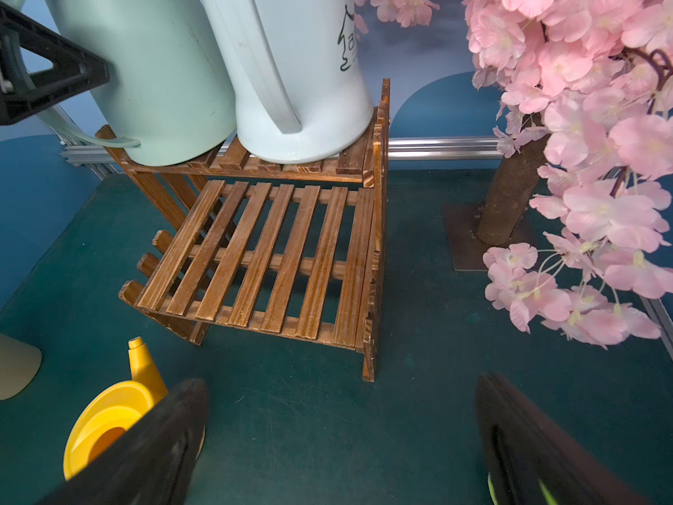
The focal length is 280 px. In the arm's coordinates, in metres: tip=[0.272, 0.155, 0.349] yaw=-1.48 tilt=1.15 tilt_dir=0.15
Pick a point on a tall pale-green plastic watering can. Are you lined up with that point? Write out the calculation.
Tall pale-green plastic watering can: at (165, 102)
Spot straight below the gripper: (371, 464)
Gap right in the image ≈ -0.153 m
Gap up in the image ≈ 0.229 m
Image right, in the arm's axes = (cos(yaw), sin(yaw)) = (cos(-1.48), sin(-1.48)) = (0.091, -0.996)
Image up, in the arm's axes = (-sin(yaw), cos(yaw)) = (0.996, 0.091)
Move = gap right × image right + gap up × image up = -0.153 × (0.091, -0.996) + 0.229 × (0.996, 0.091) = (0.214, 0.173) m
Goal = tip + move = (0.272, 0.155) + (0.214, 0.173) = (0.486, 0.328) m
Distance to move = √(0.214² + 0.173²) = 0.275 m
Lined up (within 0.02 m)? 0.275 ≥ 0.02, so no
